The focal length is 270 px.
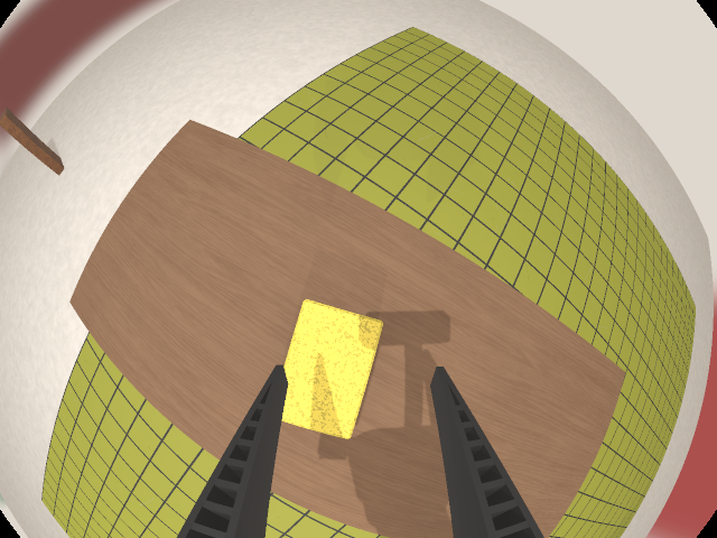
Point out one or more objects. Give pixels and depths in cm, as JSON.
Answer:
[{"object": "sponge", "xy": [328, 368], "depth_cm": 17.9}]

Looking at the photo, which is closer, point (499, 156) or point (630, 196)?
point (499, 156)

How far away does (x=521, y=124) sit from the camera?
0.307 m

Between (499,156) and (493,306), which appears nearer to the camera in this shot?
(493,306)

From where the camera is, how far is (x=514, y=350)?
0.224 m

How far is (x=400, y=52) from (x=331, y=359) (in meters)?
0.442

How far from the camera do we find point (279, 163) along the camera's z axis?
0.253 m

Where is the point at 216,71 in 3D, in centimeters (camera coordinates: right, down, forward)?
(-95.5, -133.3, 128.7)

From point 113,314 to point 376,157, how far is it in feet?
1.082

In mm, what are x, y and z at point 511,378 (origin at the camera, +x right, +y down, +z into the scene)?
(148, 106, 217)

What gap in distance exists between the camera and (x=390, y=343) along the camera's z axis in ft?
0.715

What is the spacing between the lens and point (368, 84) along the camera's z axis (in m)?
0.295

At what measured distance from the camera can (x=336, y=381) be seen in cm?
17.7

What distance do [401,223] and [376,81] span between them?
0.709 ft

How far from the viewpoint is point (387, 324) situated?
222 mm

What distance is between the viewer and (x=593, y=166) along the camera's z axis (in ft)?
1.019

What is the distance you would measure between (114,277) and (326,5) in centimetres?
285.7

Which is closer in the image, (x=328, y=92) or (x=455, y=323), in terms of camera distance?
(x=455, y=323)
